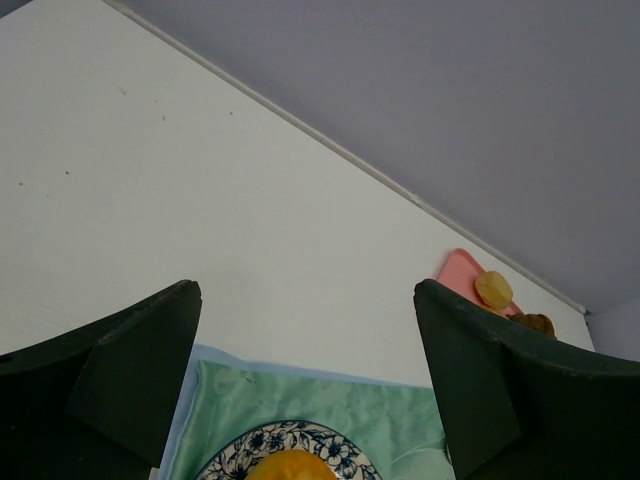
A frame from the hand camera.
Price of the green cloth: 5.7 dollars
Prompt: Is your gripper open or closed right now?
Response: It is open.

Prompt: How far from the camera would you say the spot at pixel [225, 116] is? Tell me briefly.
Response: About 20.9 inches from the camera.

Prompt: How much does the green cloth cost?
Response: The green cloth costs 5.7 dollars.

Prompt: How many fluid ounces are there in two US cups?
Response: There are 16 US fluid ounces in two US cups.

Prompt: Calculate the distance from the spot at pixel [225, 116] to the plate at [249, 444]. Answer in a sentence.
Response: They're about 16.0 inches apart.

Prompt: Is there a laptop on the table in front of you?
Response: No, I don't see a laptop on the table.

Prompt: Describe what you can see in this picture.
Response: Between my black gripper fingers is a white table against a grey wall, with a green cloth, a blue-and-white patterned plate holding something orange, and a pink tray with yellowish and brown items on it.

